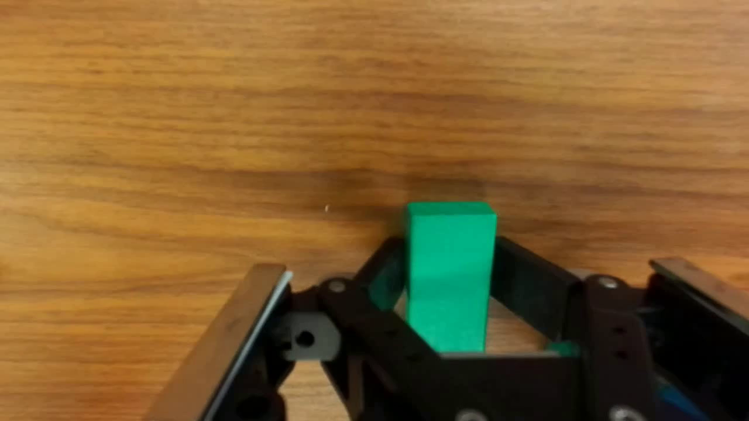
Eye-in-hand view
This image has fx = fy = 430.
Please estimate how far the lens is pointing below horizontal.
about 70 deg
